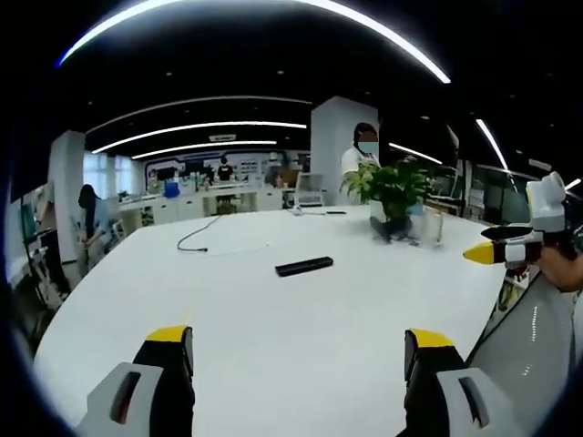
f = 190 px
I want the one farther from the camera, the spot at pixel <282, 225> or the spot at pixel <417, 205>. the spot at pixel <282, 225>
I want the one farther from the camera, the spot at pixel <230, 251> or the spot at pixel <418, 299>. the spot at pixel <230, 251>
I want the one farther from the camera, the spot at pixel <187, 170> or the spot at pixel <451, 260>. the spot at pixel <187, 170>
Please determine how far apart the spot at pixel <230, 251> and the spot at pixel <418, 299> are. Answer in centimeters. approximately 53.1 cm
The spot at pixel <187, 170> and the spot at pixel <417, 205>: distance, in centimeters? approximately 439.5 cm
